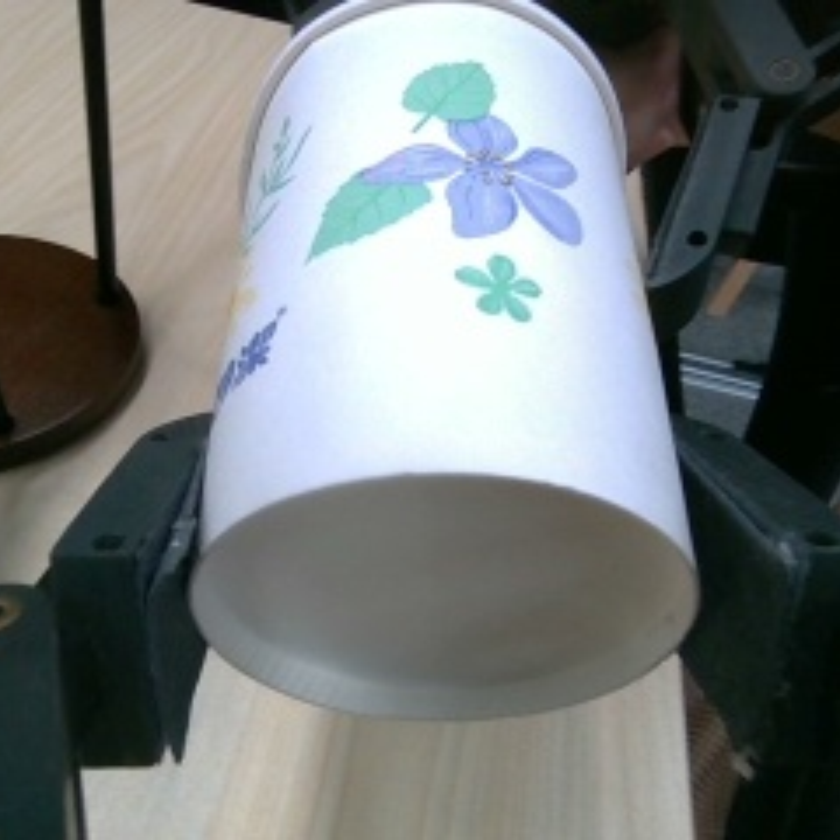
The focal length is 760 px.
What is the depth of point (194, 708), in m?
0.179
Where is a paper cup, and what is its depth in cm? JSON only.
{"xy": [446, 572], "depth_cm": 6.8}
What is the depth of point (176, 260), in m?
0.300
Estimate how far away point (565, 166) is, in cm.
8.0
